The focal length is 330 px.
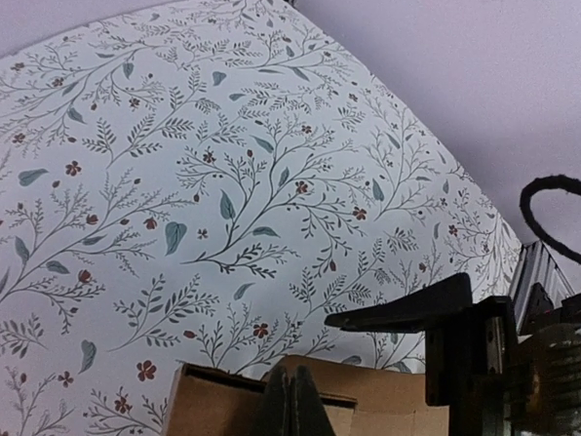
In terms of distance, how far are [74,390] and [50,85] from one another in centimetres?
33.0

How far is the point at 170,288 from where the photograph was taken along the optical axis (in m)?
0.268

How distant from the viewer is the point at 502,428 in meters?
0.114

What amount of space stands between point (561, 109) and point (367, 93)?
0.336m

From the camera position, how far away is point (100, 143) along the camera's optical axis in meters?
0.298

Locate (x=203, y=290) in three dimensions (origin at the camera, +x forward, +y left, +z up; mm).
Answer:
(278, 76, -63)

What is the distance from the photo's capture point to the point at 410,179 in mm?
447

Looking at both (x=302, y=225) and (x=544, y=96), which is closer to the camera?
(x=302, y=225)

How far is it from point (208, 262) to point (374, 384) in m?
0.182

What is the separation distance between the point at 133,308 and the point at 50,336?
77 millimetres

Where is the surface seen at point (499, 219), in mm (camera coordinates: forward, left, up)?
(503, -365, -5)

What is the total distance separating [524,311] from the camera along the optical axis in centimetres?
42.8

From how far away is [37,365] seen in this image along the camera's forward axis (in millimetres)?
194

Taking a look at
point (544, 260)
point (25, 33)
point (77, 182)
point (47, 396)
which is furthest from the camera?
point (544, 260)

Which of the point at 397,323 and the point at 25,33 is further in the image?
the point at 25,33

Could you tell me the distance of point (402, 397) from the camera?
10.58 inches

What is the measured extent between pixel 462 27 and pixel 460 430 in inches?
22.36

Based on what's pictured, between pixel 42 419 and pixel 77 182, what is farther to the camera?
pixel 77 182

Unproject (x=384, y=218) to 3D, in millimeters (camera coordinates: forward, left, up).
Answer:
(395, -115, 0)

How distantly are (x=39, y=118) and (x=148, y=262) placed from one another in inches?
8.26

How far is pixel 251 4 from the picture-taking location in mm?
518

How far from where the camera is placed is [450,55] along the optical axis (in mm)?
487

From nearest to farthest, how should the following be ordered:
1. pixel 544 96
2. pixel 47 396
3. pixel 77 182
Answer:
1. pixel 47 396
2. pixel 77 182
3. pixel 544 96
